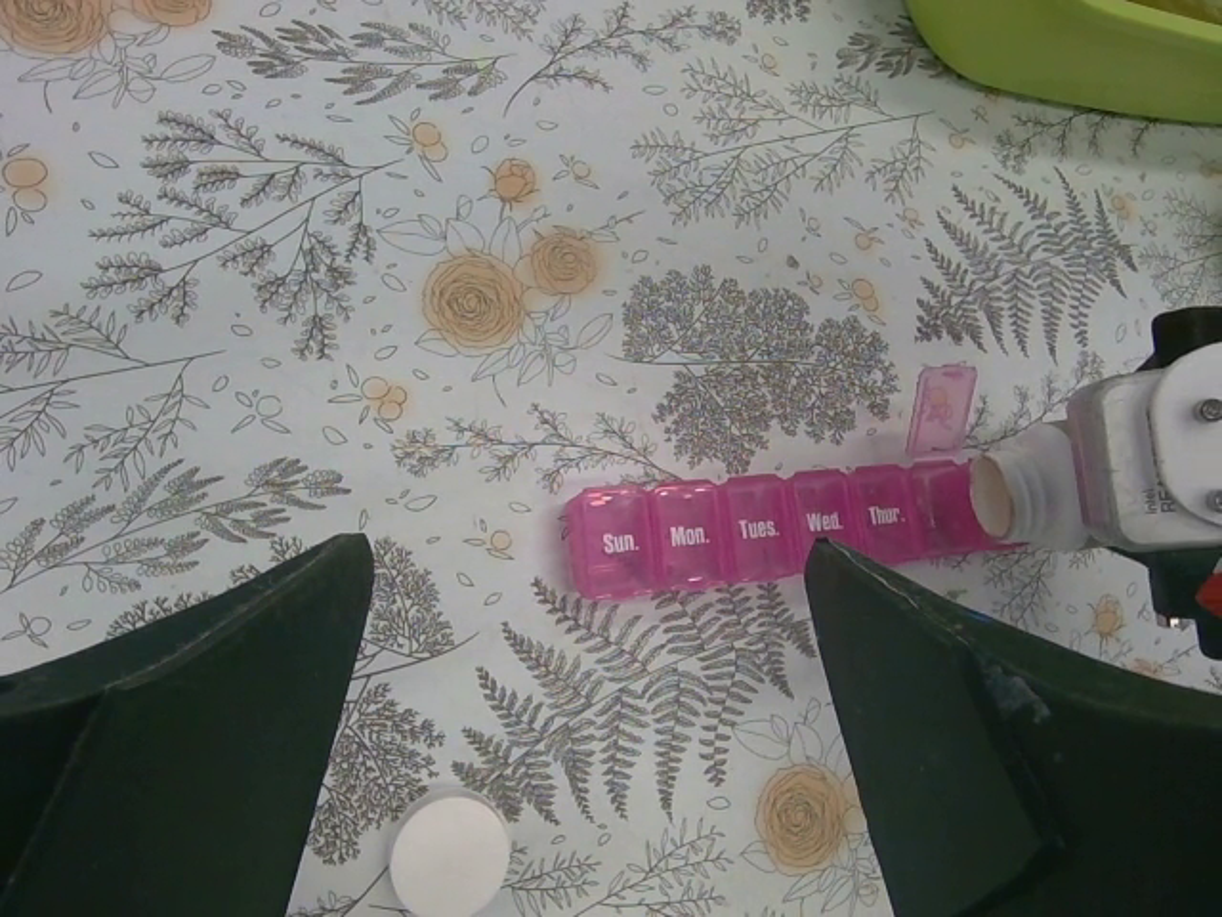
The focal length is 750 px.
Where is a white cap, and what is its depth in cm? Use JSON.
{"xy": [451, 845], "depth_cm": 24.5}
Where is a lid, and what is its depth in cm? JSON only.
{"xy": [944, 386], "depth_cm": 30.7}
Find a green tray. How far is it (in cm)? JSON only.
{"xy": [1114, 56], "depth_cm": 33.9}
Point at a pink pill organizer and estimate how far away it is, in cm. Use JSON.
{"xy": [745, 530], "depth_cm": 27.9}
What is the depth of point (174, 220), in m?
0.264
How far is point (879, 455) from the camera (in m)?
0.329
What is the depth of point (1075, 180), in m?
0.394
